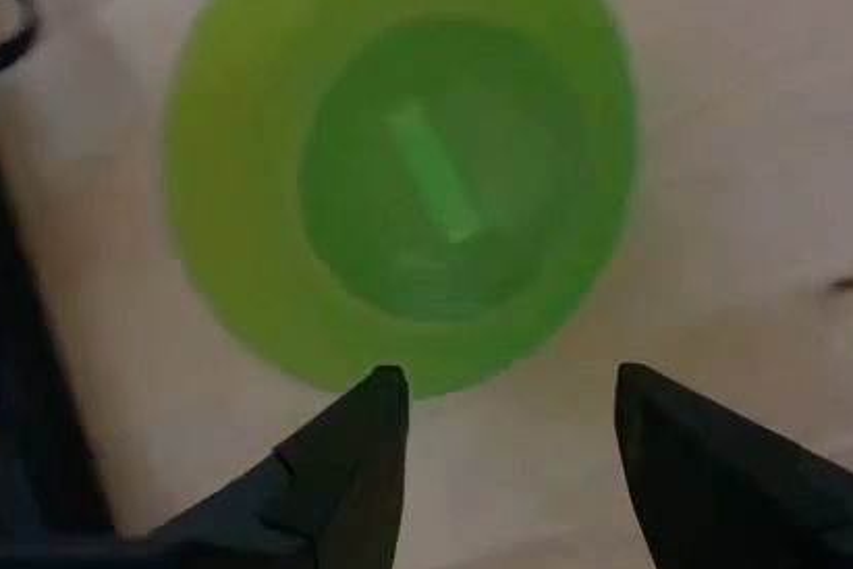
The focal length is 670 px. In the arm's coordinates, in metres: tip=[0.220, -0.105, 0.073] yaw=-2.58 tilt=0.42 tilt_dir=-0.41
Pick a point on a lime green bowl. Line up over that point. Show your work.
Lime green bowl: at (403, 142)
Where the gripper would land: (560, 339)
Offset right in the image: about -0.046 m
Offset up in the image: about 0.057 m
Image right, in the arm's axes = (cos(yaw), sin(yaw)) = (cos(-2.58), sin(-2.58)) = (-0.846, -0.533)
Image up, in the arm's axes = (-sin(yaw), cos(yaw)) = (0.533, -0.846)
Move = offset right * image right + offset up * image up = -0.046 * (-0.846, -0.533) + 0.057 * (0.533, -0.846) = (0.069, -0.024) m
Target = tip + move = (0.220, -0.105) + (0.069, -0.024) = (0.289, -0.129) m
Distance to move = sqrt(0.069^2 + (-0.024)^2) = 0.073 m
Already lined up (within 0.02 m)? 0.073 >= 0.02, so no
